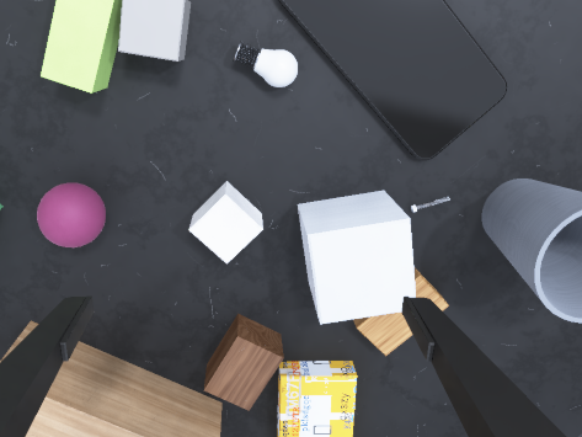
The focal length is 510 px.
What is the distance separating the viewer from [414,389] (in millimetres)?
421

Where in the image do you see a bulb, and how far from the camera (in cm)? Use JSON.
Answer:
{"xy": [270, 64], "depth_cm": 30.6}

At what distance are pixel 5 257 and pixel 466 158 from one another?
13.15 inches

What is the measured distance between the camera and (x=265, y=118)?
1.106ft

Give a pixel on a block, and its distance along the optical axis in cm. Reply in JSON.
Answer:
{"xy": [357, 256], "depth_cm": 30.9}

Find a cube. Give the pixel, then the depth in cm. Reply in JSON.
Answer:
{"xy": [227, 223], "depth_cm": 32.4}

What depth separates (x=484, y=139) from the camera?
14.02 inches

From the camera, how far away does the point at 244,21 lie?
0.315 metres

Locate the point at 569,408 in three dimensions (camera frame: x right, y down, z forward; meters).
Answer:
(0.226, 0.154, 0.440)

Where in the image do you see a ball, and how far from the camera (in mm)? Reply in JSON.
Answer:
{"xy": [71, 214], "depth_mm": 306}

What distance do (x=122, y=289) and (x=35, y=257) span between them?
66mm

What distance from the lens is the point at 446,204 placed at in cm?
37.0

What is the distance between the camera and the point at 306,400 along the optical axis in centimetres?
39.2

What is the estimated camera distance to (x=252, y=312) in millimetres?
385

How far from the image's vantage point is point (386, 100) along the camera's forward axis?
1.090ft

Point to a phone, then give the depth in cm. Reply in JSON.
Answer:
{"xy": [390, 32], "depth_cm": 31.8}

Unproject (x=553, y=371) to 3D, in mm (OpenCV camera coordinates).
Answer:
(207, 121, 426)
